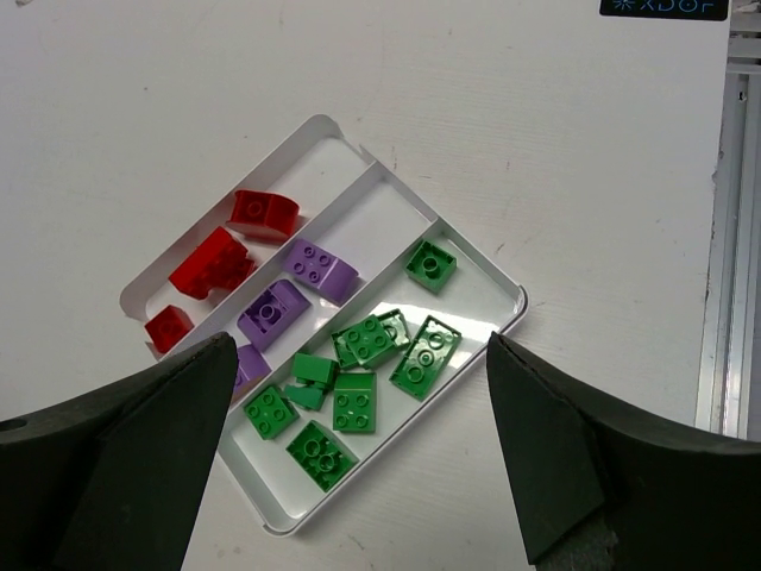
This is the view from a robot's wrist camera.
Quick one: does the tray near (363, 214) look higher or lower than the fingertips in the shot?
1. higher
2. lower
1. higher
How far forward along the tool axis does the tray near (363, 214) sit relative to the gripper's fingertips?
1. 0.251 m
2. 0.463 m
1. 0.251 m
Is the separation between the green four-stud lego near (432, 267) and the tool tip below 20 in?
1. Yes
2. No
1. Yes
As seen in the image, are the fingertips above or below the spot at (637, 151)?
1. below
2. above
1. below
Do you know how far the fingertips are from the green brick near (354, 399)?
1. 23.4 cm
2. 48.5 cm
1. 23.4 cm
